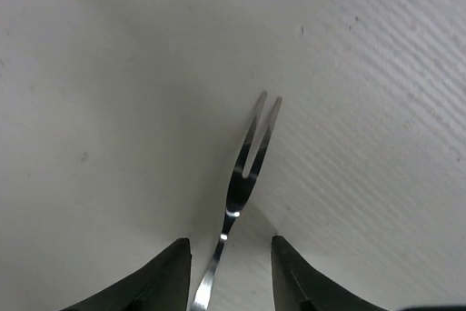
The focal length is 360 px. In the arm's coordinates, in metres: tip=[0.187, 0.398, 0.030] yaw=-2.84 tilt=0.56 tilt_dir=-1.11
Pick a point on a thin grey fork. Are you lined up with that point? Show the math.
Thin grey fork: at (242, 184)
Going straight down, the gripper lands at: (231, 241)
Gap right in the image ≈ 0.005 m
Gap up in the image ≈ 0.026 m
Image right, in the arm's axes = (cos(yaw), sin(yaw)) = (cos(-2.84), sin(-2.84)) = (-0.955, -0.297)
Image up, in the arm's axes = (-sin(yaw), cos(yaw)) = (0.297, -0.955)
Move = gap right × image right + gap up × image up = 0.005 × (-0.955, -0.297) + 0.026 × (0.297, -0.955) = (0.003, -0.026) m
Goal = tip + move = (0.187, 0.398) + (0.003, -0.026) = (0.190, 0.372) m
Distance to move = √(0.003² + (-0.026)²) = 0.026 m
Lined up (within 0.02 m)? 0.026 ≥ 0.02, so no
